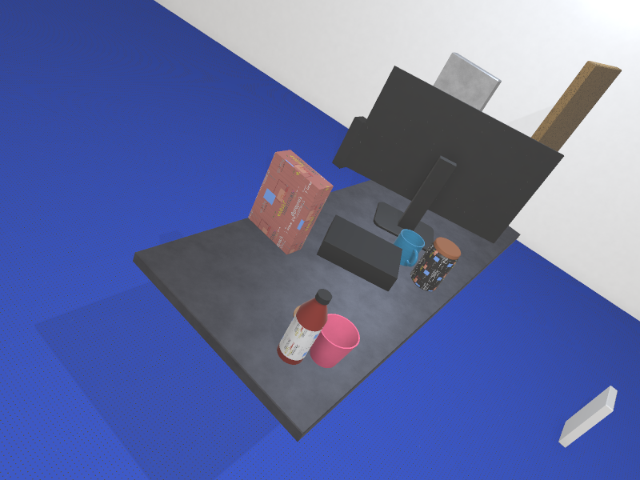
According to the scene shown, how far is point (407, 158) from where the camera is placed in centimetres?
152.9

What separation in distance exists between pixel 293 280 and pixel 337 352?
0.273 m

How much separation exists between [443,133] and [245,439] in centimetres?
129.8

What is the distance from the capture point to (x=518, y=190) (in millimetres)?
1500

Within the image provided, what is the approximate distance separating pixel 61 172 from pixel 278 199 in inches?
71.17

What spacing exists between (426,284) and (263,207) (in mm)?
510

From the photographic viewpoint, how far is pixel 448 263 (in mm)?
1343

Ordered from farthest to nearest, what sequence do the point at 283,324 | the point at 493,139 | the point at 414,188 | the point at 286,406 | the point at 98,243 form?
the point at 98,243 → the point at 414,188 → the point at 493,139 → the point at 283,324 → the point at 286,406

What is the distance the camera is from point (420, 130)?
1.477m

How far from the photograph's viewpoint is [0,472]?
4.664 ft

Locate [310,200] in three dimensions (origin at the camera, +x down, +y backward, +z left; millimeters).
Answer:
(-96, -1177, 24)

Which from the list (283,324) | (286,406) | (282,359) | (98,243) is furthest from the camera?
(98,243)

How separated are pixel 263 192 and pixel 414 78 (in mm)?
561

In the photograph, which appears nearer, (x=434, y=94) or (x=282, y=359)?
(x=282, y=359)

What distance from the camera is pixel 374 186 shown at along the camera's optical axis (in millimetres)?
1808

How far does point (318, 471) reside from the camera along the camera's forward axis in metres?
1.839

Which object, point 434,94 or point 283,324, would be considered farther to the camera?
point 434,94

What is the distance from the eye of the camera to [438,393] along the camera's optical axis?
2.432 meters

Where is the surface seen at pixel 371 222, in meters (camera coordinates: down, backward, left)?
(-0.059, -1.591, -0.169)

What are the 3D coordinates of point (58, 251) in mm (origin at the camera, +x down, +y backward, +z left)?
(51, -2128, 1145)

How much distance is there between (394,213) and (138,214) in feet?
4.827

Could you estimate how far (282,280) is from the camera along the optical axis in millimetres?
1182
